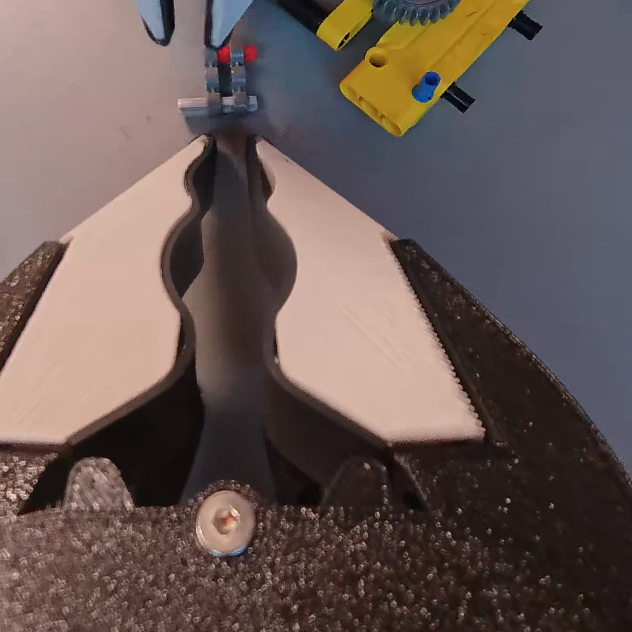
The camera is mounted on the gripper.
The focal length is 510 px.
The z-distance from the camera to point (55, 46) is 13 centimetres.
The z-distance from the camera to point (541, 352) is 17 centimetres.
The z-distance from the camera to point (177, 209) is 10 centimetres.
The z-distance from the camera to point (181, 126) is 14 centimetres.
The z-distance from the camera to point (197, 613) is 5 centimetres.
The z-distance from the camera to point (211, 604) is 5 centimetres.
